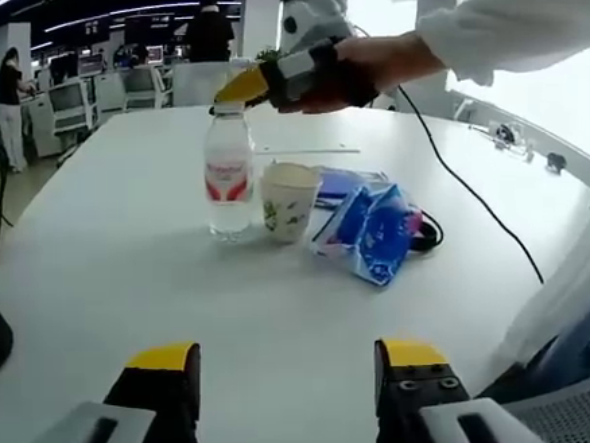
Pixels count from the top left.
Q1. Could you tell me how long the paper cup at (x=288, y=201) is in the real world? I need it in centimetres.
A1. That's around 10.0 cm.

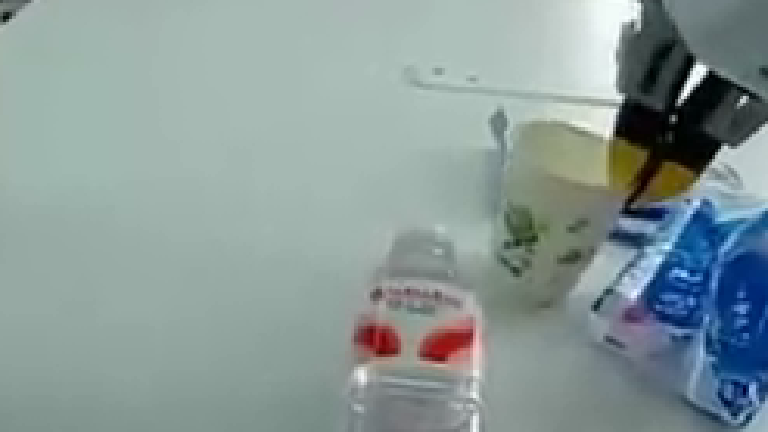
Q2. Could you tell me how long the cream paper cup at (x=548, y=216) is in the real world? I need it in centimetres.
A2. That's around 9.8 cm.

